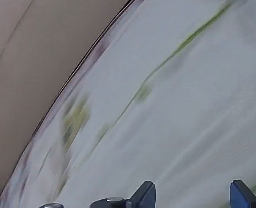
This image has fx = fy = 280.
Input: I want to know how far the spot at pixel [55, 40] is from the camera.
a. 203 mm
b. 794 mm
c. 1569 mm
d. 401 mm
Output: b.
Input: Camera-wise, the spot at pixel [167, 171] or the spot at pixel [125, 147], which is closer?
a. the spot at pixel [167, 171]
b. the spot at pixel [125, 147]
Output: a.
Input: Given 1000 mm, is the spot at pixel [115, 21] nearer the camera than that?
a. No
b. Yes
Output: b.
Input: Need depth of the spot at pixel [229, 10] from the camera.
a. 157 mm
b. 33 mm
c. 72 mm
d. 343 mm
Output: d.
